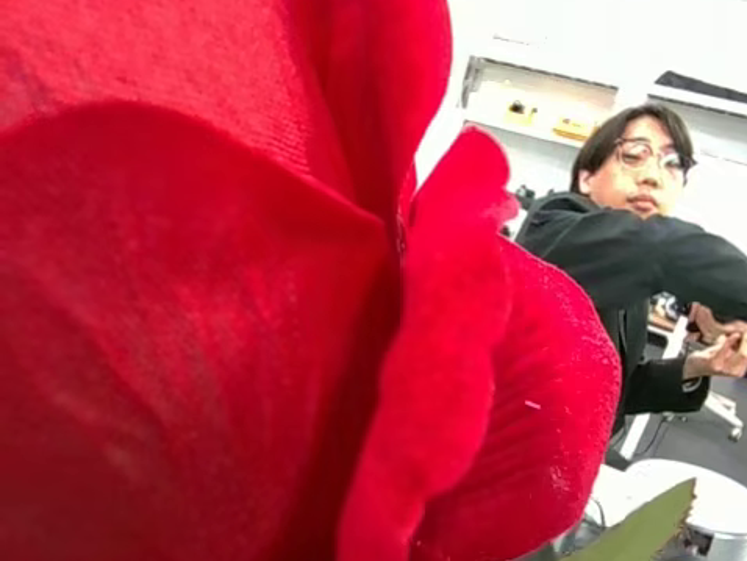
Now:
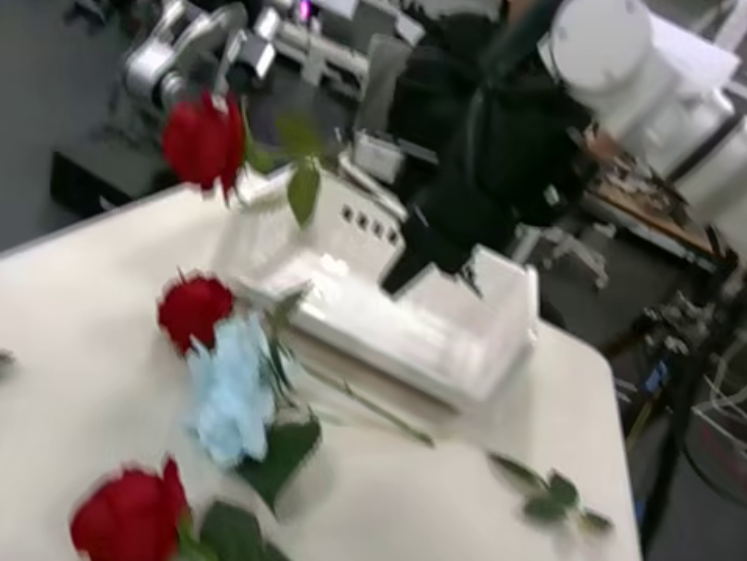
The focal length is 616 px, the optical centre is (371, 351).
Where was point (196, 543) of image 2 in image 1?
out of view
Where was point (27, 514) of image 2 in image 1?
out of view
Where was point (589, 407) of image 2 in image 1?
out of view
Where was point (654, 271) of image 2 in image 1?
out of view
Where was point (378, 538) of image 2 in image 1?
out of view
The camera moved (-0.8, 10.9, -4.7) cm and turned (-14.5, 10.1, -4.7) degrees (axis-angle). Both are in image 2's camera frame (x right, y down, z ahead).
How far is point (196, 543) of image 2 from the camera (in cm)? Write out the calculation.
Same point in image 1: out of view, so can't triangulate
Depth: about 40.1 cm
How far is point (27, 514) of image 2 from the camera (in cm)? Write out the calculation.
Same point in image 1: out of view, so can't triangulate
Depth: about 40.9 cm
